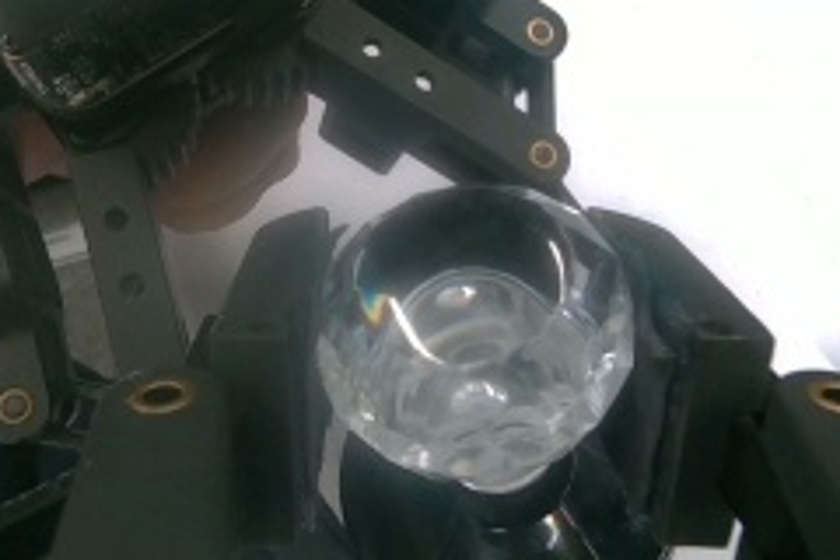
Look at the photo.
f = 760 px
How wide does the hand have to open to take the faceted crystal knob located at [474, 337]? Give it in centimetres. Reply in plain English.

Roughly 3.6 centimeters.

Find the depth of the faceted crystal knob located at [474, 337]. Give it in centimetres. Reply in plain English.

Maybe 8.2 centimeters.

